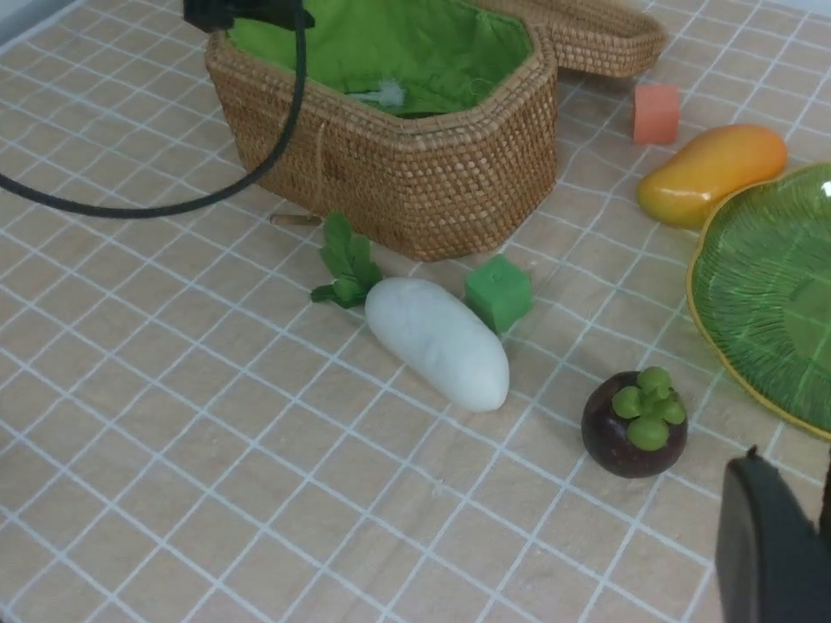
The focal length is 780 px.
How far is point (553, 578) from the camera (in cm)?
45.4
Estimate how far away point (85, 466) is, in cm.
52.4
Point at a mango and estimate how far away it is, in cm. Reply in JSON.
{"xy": [734, 157], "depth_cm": 59.0}
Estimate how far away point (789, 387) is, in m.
0.52
